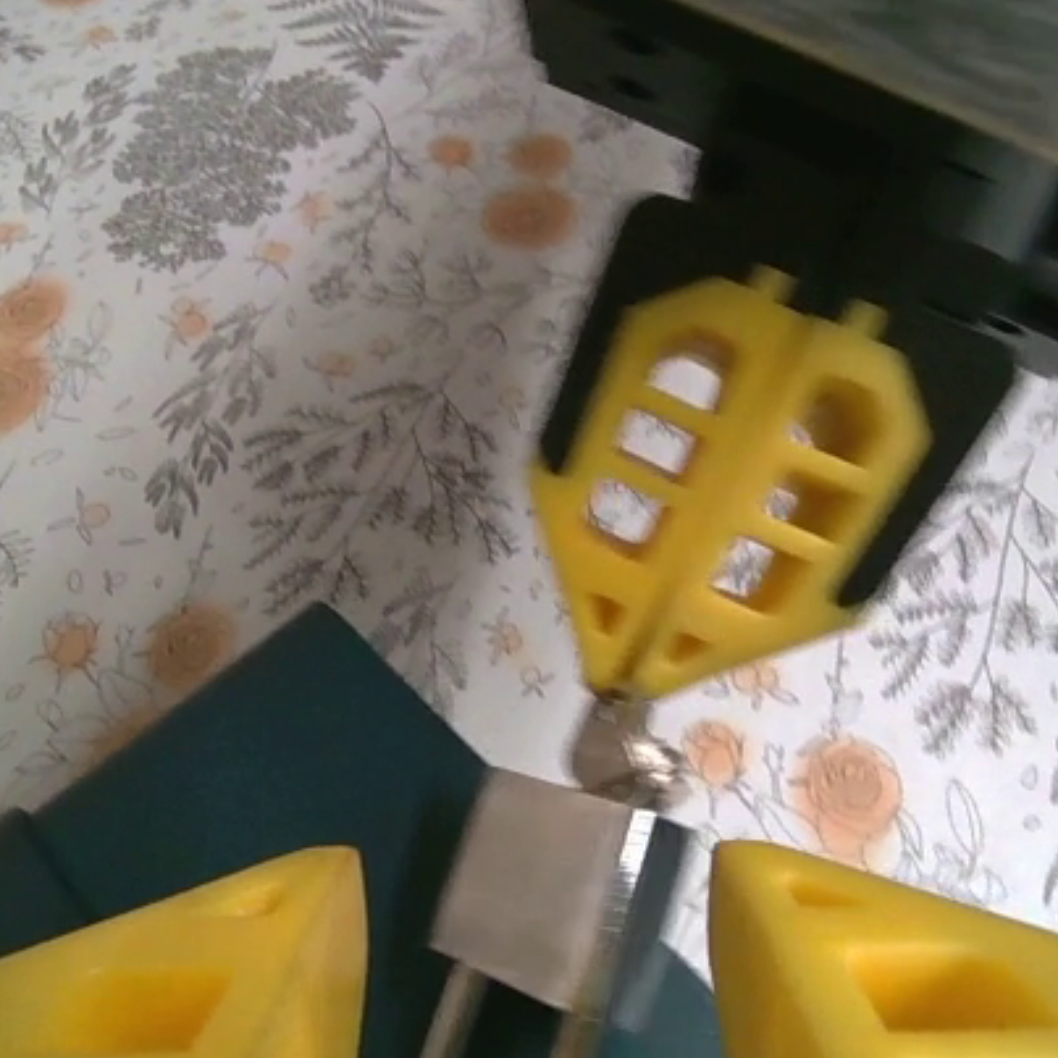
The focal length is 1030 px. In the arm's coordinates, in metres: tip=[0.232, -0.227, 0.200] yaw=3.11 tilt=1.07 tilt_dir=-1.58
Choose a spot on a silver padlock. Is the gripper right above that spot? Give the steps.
Silver padlock: pixel (557, 893)
Where the gripper would land: (551, 978)
Error right in the picture ≈ 0.001 m
Error up in the picture ≈ 0.010 m
Picture right, in the arm's axes = (cos(yaw), sin(yaw)) = (cos(3.11), sin(3.11)) = (-1.000, 0.032)
Picture up, in the arm's axes = (-sin(yaw), cos(yaw)) = (-0.032, -1.000)
Move = error right × picture right + error up × picture up = 0.001 × (-1.000, 0.032) + 0.010 × (-0.032, -1.000) = (-0.001, -0.010) m
New position = tip + move = (0.232, -0.227) + (-0.001, -0.010) = (0.231, -0.237) m
Distance to move = √((-0.001)² + (-0.010)²) = 0.010 m
Lined up (within 0.02 m)? 0.010 < 0.02, so yes
